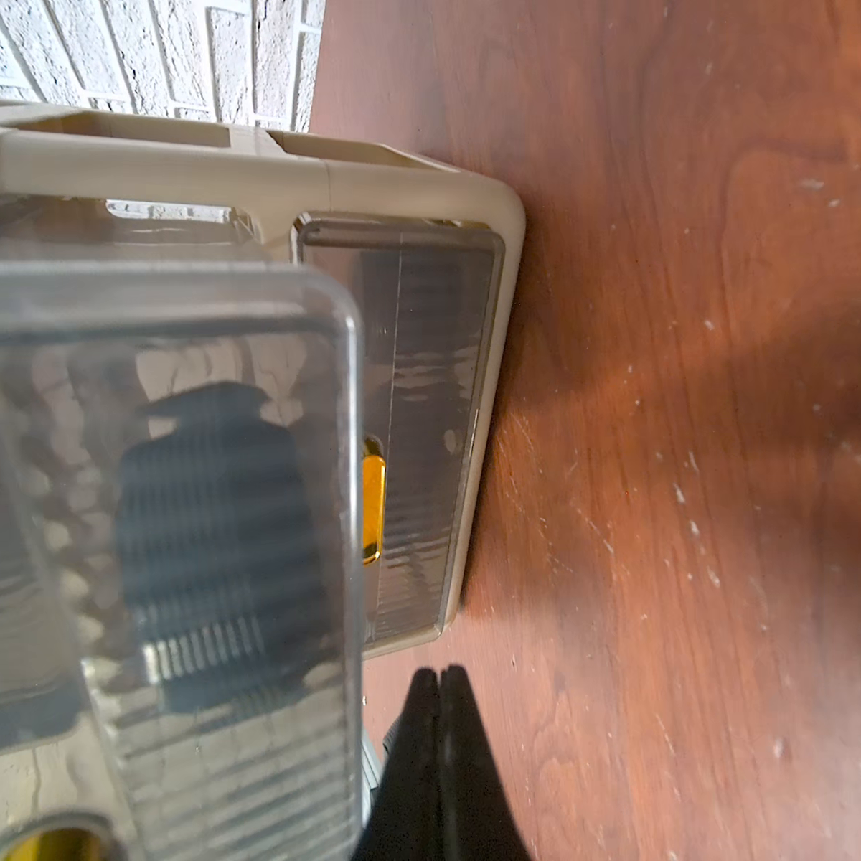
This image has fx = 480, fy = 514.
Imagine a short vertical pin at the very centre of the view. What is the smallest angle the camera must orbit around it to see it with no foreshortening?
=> 20°
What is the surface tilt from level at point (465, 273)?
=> 87°
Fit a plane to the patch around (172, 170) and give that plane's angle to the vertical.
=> 7°
